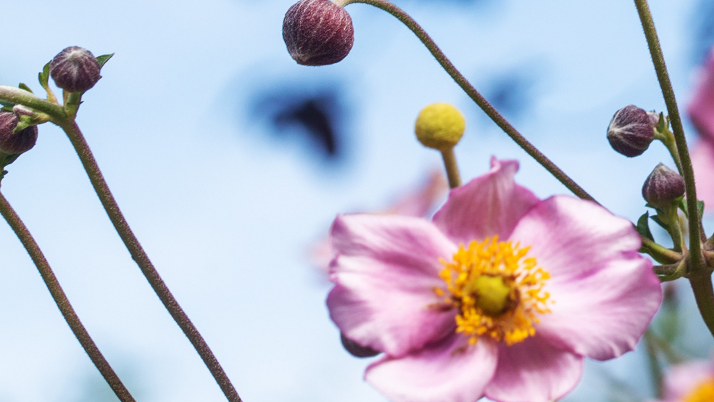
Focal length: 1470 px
range the pink petal at <589, 276> to the hairy stem at <464, 84>:
1.4 in
the pink petal at <589, 276> end-to-end length:
1.0 in
object width the pink anemone flower at <488, 295>:
2.0 in
